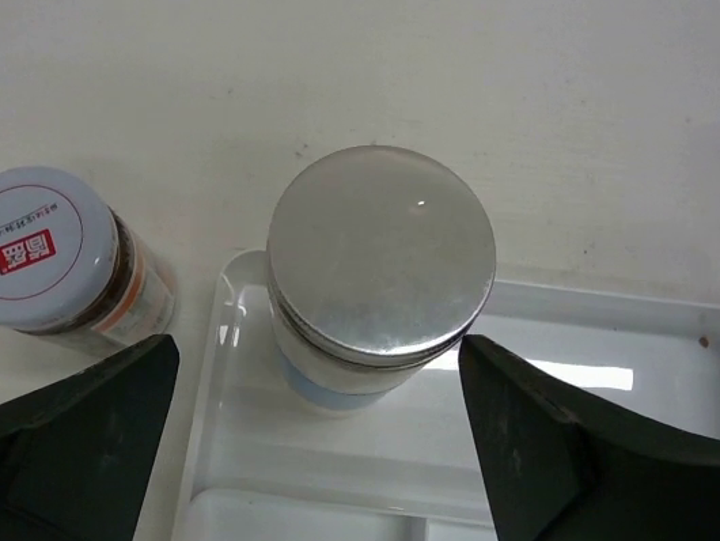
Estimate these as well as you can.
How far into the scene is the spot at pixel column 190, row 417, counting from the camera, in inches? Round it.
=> about 10 in
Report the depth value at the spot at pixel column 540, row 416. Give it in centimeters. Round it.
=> about 9 cm
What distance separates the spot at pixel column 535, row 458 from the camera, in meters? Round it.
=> about 0.09 m
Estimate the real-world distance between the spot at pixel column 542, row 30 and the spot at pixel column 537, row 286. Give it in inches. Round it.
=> about 7 in
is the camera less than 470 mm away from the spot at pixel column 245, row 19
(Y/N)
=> Y
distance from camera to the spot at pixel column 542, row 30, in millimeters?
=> about 347 mm
